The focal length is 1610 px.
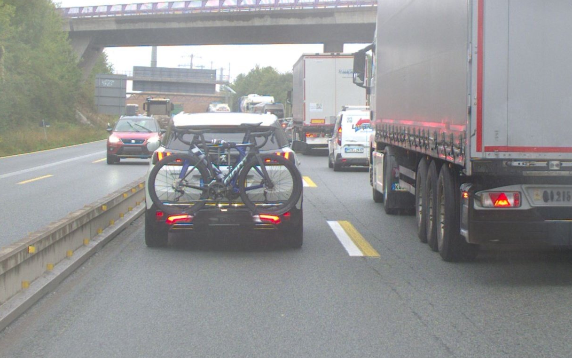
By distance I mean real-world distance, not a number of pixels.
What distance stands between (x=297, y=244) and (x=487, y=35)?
509cm

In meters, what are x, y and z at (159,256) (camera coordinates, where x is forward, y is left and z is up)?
(17.02, 1.34, -0.81)

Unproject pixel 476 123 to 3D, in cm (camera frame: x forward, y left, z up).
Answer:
(1412, -167, 48)

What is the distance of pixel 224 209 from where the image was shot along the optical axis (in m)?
17.5

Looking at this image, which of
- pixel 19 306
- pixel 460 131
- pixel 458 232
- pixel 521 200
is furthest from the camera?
pixel 458 232

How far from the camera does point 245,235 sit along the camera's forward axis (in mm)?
17093

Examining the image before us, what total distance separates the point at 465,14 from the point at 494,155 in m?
1.24

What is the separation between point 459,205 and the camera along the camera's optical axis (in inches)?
681

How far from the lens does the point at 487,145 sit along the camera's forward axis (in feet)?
46.0

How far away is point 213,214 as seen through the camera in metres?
17.2

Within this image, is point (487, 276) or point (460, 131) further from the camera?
point (460, 131)

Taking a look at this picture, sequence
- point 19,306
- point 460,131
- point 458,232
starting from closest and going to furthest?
point 19,306, point 460,131, point 458,232

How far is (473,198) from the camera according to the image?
46.4 ft

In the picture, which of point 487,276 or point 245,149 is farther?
point 245,149

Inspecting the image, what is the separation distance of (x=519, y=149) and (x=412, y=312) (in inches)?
82.3

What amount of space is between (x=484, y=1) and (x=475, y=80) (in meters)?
0.69

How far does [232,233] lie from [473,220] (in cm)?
425

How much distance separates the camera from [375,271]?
52.8 ft

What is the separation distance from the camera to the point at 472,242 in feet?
46.2

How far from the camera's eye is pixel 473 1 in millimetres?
14047

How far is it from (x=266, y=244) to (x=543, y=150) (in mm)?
4472

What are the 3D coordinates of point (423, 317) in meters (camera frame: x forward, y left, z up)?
(12.39, -1.05, -1.06)

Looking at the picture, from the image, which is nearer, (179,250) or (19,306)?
(19,306)
